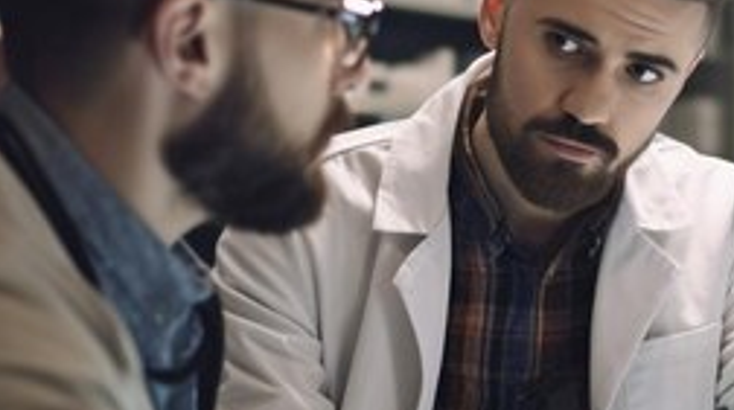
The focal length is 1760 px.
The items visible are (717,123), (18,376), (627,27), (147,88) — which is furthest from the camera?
(717,123)

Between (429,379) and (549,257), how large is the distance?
239mm

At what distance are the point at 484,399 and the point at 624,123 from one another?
356 millimetres

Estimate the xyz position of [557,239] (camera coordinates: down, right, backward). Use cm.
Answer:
(4, 23, -211)

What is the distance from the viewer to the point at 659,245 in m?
2.11

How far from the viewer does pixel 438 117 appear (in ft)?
6.94

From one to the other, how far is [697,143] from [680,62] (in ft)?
13.1

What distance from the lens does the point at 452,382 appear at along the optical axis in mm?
2024

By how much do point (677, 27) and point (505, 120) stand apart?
22 cm

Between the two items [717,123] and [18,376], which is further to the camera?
[717,123]

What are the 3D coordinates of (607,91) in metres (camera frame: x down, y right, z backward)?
(-0.13, 0.27, -1.95)

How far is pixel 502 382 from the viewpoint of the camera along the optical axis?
2.04 meters

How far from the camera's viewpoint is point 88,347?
98cm

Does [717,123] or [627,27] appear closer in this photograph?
[627,27]

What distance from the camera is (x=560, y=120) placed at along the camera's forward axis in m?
1.96

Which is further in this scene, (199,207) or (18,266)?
(199,207)

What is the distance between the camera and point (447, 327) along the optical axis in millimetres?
2030

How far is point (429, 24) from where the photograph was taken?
213 inches

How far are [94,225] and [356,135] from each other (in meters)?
1.06

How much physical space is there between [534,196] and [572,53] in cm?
17

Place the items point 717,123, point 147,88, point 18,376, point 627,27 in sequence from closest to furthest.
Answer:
point 18,376 → point 147,88 → point 627,27 → point 717,123

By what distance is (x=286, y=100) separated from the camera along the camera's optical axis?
3.85 ft

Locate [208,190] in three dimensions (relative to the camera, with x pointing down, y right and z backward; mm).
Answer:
(-10, -102, -1166)
